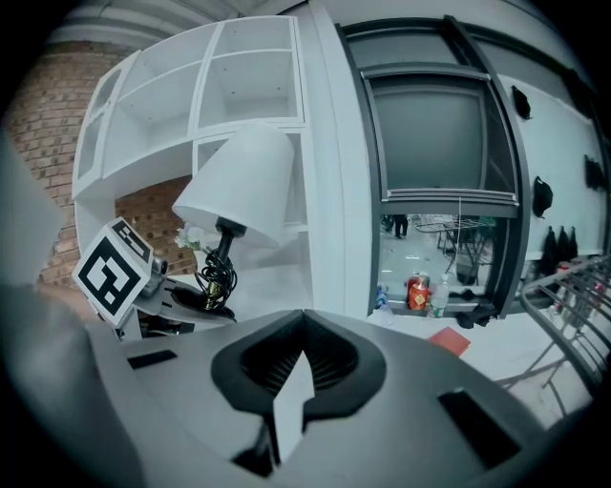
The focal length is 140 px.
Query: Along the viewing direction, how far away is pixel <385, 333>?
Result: I'd say 67 millimeters.
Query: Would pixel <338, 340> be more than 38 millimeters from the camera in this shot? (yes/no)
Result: yes
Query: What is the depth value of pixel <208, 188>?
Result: It's about 127 millimeters away.
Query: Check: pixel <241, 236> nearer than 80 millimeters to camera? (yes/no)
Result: no
